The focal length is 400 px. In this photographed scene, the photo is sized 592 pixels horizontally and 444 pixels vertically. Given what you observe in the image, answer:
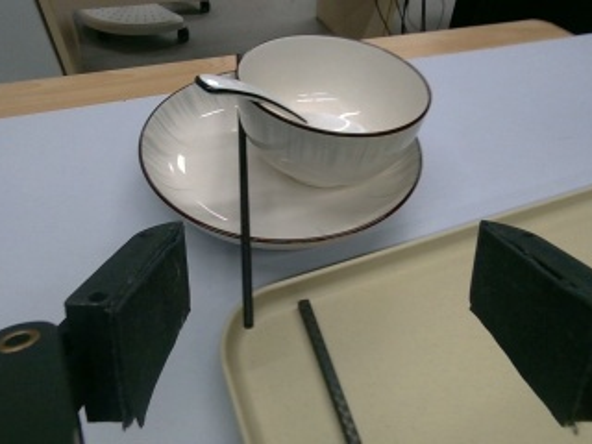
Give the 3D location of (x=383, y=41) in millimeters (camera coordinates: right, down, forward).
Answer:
(105, -217, 483)

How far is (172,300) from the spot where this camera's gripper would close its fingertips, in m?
0.045

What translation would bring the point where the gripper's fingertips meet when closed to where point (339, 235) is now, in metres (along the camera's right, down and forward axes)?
(0.015, 0.000, 0.094)

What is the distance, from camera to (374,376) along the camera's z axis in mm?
189

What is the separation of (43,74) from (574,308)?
1.441 meters

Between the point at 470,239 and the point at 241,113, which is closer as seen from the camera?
the point at 241,113

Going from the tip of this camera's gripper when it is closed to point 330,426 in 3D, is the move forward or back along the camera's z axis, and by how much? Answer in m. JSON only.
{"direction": "forward", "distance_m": 0.059}

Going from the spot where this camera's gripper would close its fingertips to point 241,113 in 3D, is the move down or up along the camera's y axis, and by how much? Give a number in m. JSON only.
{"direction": "up", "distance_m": 0.068}

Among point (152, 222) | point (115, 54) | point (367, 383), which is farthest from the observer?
point (115, 54)

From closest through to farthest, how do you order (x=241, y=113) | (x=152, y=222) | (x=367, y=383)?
1. (x=367, y=383)
2. (x=241, y=113)
3. (x=152, y=222)

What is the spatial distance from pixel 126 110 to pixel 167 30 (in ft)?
4.904

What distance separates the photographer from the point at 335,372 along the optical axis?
7.42 inches

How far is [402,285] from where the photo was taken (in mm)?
225

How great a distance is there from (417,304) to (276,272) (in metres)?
0.079

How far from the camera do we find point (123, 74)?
0.394m

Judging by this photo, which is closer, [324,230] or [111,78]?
[324,230]

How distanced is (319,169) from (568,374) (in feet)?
0.539

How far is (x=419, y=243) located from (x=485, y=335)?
5.9 centimetres

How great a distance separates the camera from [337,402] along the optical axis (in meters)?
0.178

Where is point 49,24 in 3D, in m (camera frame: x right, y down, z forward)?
(-0.691, -0.552, 1.103)

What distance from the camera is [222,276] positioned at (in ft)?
0.733

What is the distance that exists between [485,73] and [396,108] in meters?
0.214

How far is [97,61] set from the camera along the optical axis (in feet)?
4.981

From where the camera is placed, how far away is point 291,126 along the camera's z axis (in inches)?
7.96

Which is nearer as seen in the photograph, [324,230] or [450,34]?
[324,230]

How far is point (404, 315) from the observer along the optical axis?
21.2 centimetres

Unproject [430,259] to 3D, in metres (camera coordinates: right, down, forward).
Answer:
(0.079, 0.022, 0.238)
